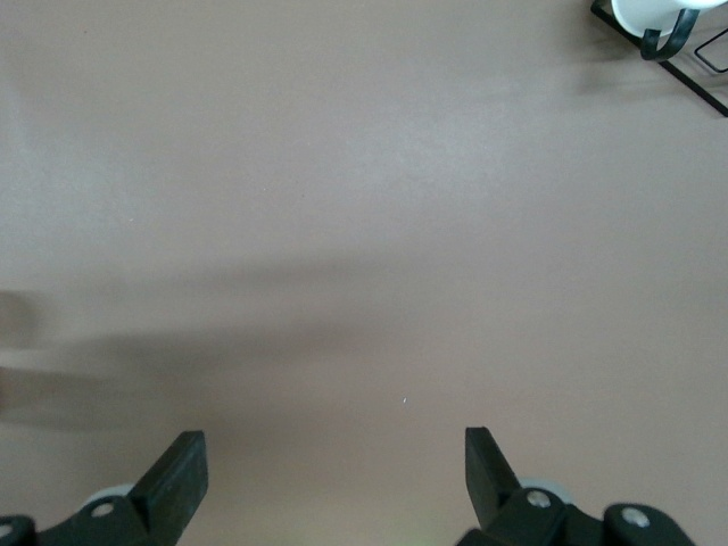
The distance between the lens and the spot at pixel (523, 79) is 21.2 inches.
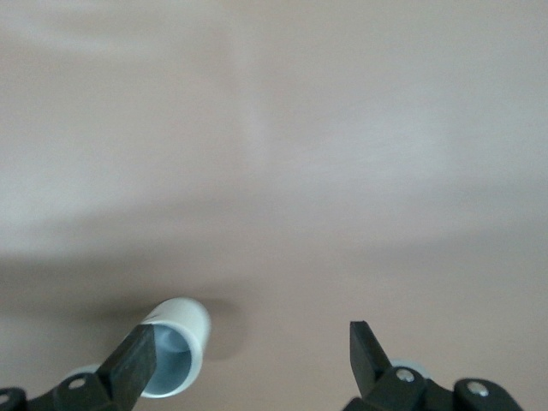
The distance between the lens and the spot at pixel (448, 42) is 17.3 inches.
